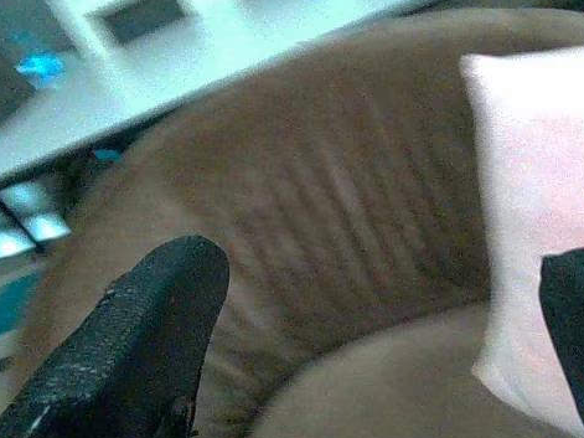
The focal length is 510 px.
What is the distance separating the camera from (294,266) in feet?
2.132

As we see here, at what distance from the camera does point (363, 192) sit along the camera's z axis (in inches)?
24.74

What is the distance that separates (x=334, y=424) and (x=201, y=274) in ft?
1.883

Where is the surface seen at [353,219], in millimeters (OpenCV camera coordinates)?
(80, 0, 636)

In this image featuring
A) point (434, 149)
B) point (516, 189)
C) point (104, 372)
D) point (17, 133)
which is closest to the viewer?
point (104, 372)

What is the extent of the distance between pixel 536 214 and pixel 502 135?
81mm

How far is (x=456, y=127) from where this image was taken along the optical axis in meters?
0.582

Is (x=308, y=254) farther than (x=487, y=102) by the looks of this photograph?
Yes

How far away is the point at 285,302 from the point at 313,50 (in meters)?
0.335

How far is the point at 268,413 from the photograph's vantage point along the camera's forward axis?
0.678 meters

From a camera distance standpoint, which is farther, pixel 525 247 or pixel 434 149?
pixel 434 149

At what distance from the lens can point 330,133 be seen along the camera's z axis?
2.062 ft

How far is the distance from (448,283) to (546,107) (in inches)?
11.87

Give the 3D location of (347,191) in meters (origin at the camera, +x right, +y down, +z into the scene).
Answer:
(0.071, -0.034, 0.631)

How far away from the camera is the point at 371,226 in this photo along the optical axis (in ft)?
2.086

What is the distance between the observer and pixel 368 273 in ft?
2.147

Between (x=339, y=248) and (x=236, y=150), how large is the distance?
7.09 inches

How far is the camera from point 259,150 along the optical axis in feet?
2.107

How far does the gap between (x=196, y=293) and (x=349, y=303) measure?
600 mm

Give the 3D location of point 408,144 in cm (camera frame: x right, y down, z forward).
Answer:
(14.3, -9.0, 60.6)

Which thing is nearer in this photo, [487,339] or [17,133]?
[487,339]

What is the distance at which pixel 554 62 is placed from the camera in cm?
44.3

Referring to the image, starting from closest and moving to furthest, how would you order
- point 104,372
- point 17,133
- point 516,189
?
point 104,372 < point 516,189 < point 17,133
